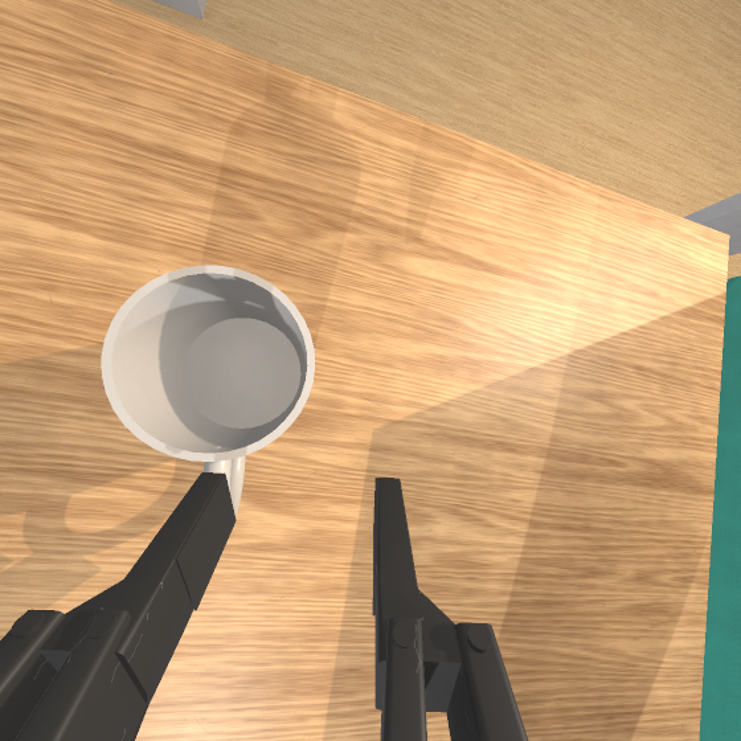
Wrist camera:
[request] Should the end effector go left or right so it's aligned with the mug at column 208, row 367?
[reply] left
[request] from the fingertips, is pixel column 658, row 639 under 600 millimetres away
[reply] yes
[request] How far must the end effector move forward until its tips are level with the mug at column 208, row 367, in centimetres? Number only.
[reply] 8.9
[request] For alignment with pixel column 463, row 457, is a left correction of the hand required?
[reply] no
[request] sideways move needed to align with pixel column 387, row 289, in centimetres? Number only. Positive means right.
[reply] +3.2
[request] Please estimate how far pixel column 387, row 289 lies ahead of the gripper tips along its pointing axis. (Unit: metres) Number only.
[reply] 0.144
